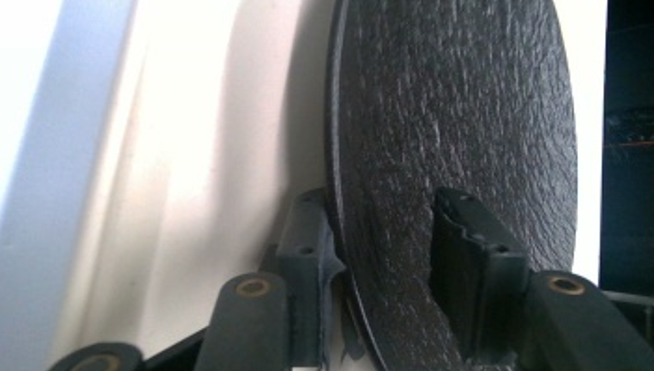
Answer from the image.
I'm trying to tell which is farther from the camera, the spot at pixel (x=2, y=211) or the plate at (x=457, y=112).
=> Ranking the spot at pixel (x=2, y=211) and the plate at (x=457, y=112) by depth, the farther comes out as the plate at (x=457, y=112).
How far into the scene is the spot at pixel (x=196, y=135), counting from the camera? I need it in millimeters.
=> The spot at pixel (x=196, y=135) lies at roughly 94 mm from the camera.
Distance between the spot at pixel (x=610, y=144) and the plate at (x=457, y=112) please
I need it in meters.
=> The direct distance between the spot at pixel (x=610, y=144) and the plate at (x=457, y=112) works out to 1.848 m.
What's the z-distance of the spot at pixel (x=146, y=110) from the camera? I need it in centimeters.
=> Relative to the camera, the spot at pixel (x=146, y=110) sits at a depth of 8.6 cm.
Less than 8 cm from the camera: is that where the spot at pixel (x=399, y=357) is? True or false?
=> false
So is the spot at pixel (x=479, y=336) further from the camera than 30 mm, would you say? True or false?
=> true
